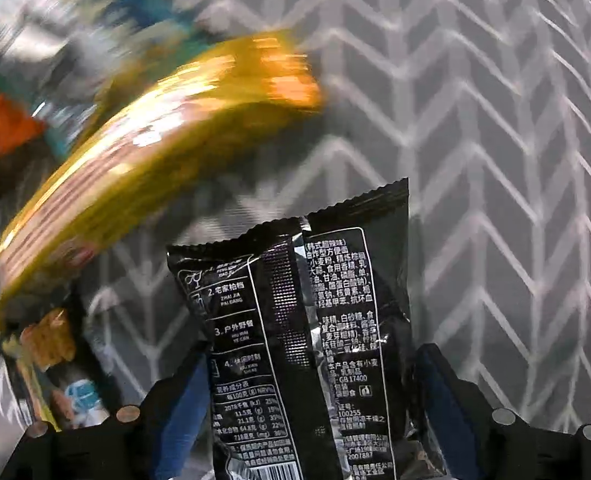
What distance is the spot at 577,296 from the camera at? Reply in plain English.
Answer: The spot at 577,296 sits 11.2 cm from the camera.
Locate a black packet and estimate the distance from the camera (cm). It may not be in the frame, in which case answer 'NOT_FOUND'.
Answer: 308,347, 9.9 cm
